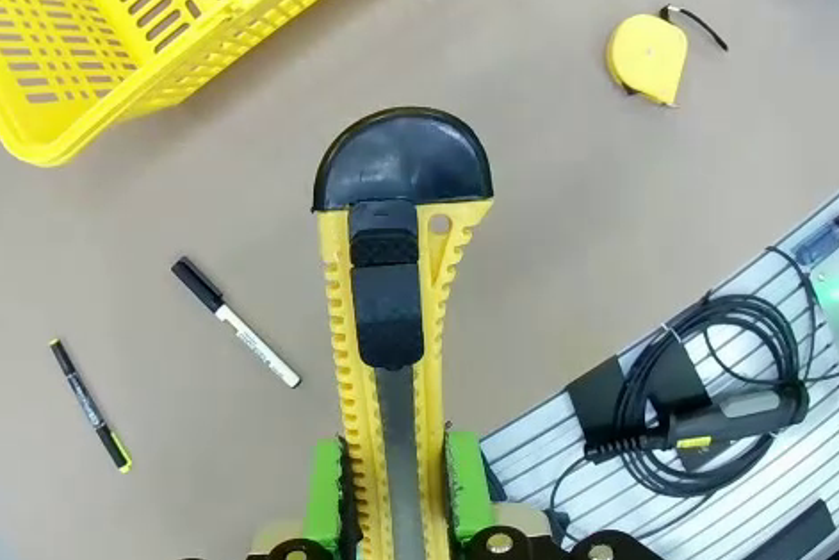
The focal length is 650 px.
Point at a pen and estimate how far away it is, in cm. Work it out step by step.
Location: (187, 273)
Endpoints: (176, 262), (298, 384)
Size in the image = √((298 − 176)² + (384 − 262)²) = 173 px
True size ≈ 13.7 cm
Distance = focal length × true size / size in the image = 650 × 13.7 / 173 = 51.5 cm
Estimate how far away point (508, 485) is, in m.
0.673
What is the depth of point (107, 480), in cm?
55.5
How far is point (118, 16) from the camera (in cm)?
46.0
